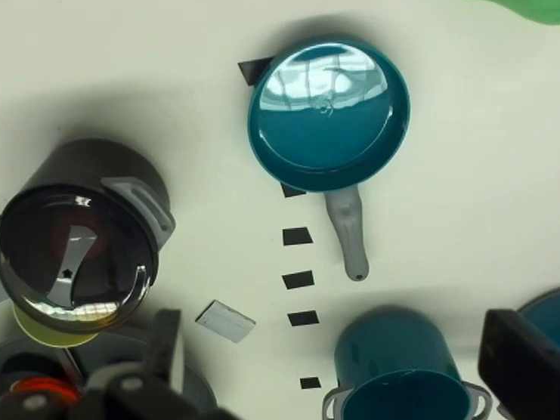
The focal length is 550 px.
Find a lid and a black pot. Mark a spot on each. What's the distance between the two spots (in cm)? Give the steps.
Lid: pixel (98, 275), depth ≈ 40.8 cm
Black pot: pixel (98, 162), depth ≈ 39.0 cm
Offset in the image plane ≈ 8.0 cm
Depth offset = 40.8 − 39.0 = 1.8 cm
Total distance = √(offset in the image plane² + depth offset²) = √(8.0² + 1.8²) = 8.2 cm
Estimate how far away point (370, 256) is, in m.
0.504
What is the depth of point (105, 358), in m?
0.576
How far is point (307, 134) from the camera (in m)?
0.426
